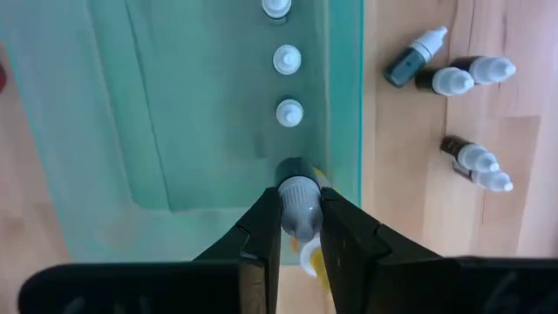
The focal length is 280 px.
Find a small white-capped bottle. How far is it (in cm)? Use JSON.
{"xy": [467, 153], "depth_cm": 19.9}
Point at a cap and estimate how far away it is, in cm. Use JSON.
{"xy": [288, 58], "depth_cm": 16.8}
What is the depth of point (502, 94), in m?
0.217
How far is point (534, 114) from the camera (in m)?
0.221
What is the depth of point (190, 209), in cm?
24.4
